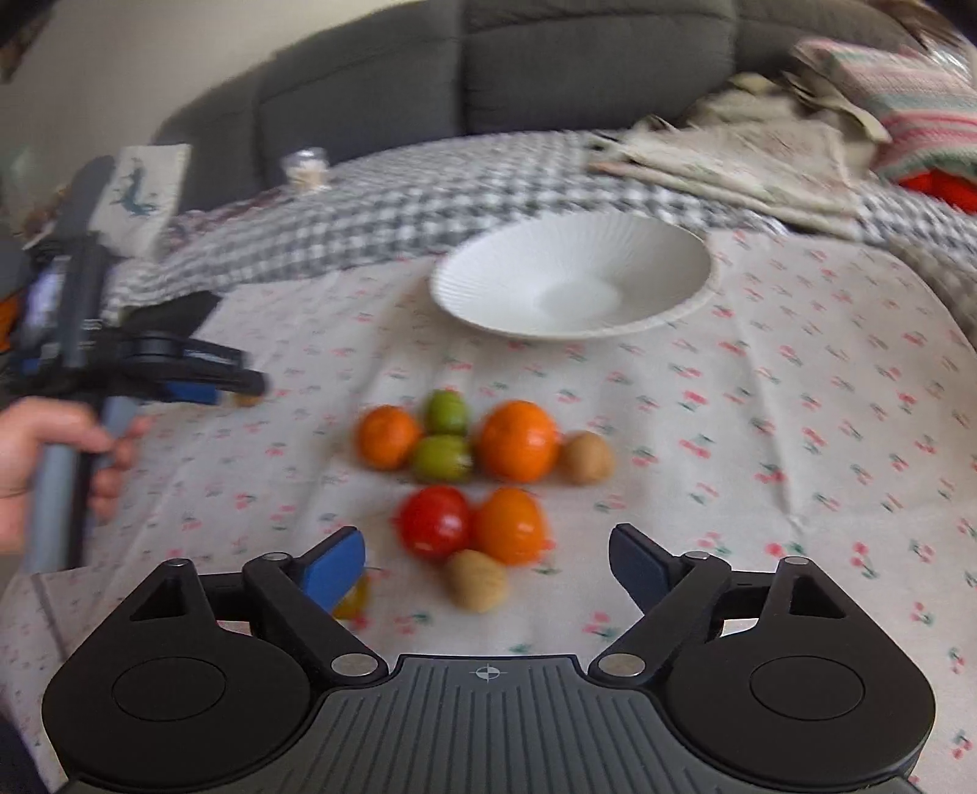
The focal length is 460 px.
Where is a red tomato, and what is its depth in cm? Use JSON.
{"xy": [435, 523], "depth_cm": 19.7}
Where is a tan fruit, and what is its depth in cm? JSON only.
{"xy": [477, 581], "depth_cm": 17.9}
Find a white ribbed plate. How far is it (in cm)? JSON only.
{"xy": [574, 281], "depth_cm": 37.5}
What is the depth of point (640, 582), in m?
0.11
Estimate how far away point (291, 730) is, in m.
0.04
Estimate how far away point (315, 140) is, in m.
0.91
